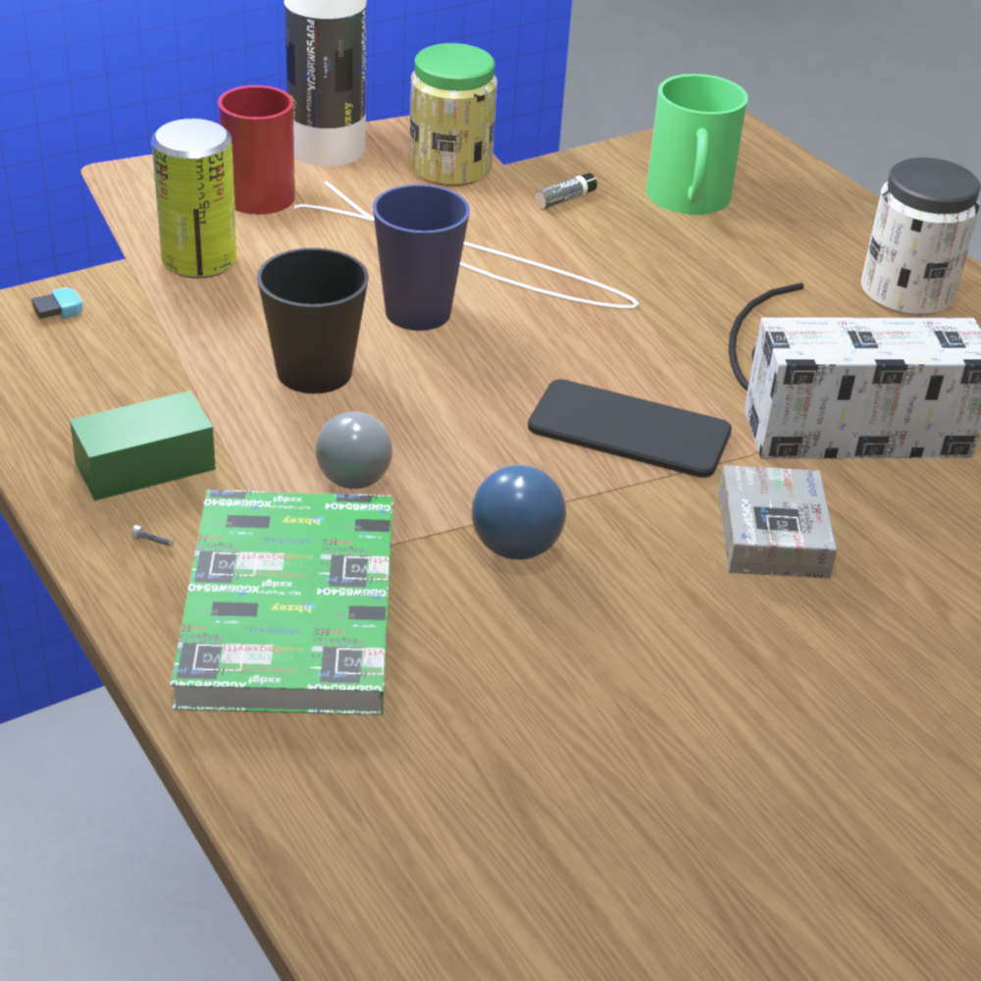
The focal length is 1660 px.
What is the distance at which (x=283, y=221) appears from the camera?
1.523 metres

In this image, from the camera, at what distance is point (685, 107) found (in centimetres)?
159.0

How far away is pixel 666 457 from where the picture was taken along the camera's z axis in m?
1.262

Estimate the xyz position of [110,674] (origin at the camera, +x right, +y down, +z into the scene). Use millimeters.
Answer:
(-245, 119, 1069)

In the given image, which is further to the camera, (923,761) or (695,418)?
(695,418)

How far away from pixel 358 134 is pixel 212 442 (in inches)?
19.80

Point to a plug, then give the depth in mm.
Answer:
(58, 304), 1377 mm

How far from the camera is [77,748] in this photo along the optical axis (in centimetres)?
213.2

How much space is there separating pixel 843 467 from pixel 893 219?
26.0 cm

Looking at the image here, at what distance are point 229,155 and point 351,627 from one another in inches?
19.60

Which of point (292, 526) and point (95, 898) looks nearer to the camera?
point (292, 526)

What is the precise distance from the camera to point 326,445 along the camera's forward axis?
119.3 centimetres

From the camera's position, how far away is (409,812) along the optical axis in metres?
0.991

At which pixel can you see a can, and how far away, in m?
[195,197], 1.385 m

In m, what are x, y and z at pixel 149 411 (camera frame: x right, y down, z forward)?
(-0.251, -0.058, 1.220)

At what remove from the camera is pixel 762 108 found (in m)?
3.699

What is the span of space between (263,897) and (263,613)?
0.210m

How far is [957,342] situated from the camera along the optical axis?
1262 mm

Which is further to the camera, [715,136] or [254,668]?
[715,136]
